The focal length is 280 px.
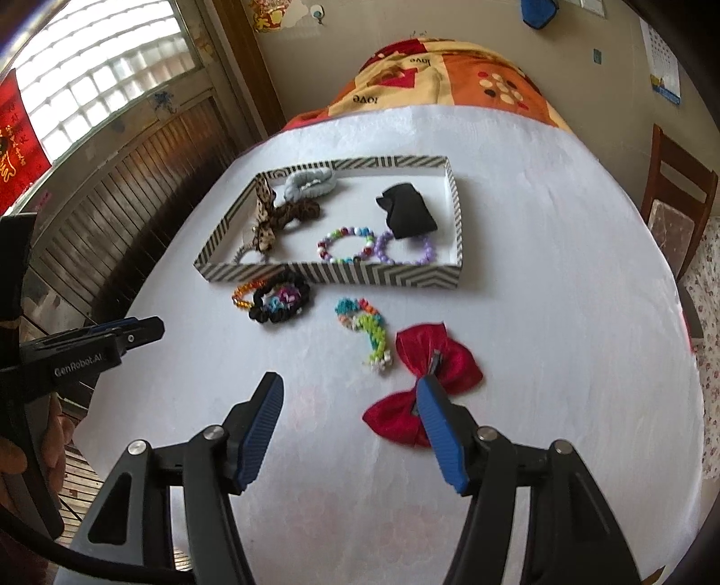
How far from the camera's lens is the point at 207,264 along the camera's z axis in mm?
315

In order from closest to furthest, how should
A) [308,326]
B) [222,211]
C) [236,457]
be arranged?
[236,457], [308,326], [222,211]

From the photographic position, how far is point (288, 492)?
0.622 feet

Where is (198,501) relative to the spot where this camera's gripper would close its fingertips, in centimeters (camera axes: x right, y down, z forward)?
(-3.7, 1.0, -8.2)

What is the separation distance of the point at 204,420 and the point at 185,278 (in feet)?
0.762

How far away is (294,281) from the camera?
0.290m

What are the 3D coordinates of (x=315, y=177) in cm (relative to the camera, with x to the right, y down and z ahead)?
(-4.8, -19.3, 37.7)

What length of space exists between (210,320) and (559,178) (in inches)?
22.63

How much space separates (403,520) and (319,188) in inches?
16.18

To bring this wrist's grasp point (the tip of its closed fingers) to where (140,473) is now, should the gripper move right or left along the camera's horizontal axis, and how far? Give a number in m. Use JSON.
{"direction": "left", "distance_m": 0.059}

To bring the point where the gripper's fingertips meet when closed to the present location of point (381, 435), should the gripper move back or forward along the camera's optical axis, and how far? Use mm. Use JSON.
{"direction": "forward", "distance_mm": 68}

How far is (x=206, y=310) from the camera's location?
0.323 meters

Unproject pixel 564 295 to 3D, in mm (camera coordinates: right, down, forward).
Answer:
(233, -12, 231)

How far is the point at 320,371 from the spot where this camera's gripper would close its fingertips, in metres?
0.123

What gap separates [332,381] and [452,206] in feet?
0.853

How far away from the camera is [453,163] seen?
379mm

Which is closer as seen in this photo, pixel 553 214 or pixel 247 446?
pixel 247 446

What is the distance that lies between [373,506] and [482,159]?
48.6 centimetres

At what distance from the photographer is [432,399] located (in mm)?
98

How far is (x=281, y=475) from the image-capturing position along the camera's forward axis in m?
0.199

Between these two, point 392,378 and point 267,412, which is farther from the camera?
point 392,378

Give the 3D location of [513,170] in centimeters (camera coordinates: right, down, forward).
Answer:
(26.9, -22.2, 35.0)

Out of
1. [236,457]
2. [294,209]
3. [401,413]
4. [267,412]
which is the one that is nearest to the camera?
[236,457]

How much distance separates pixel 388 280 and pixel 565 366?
0.199 metres

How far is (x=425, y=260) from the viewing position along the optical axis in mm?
283

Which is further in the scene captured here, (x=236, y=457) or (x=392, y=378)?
(x=392, y=378)

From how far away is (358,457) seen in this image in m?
0.198
